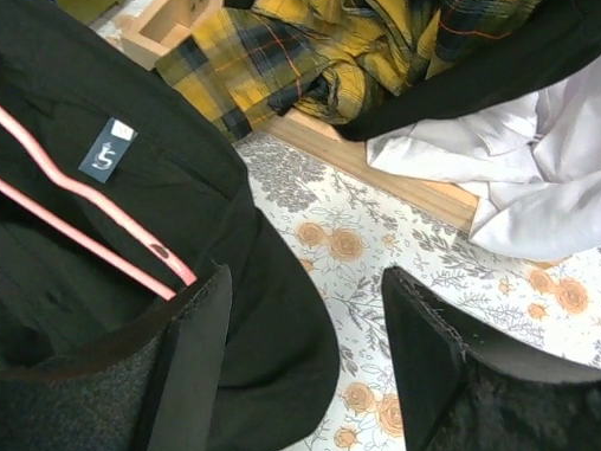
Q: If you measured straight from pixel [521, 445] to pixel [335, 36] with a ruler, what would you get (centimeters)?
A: roughly 52 centimeters
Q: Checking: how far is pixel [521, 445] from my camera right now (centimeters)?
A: roughly 6 centimeters
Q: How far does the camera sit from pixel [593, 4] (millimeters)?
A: roughly 253 millimeters
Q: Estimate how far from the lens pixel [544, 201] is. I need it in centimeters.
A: roughly 42 centimeters
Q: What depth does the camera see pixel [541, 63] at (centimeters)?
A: roughly 29 centimeters
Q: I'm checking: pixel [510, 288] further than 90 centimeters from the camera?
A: nope
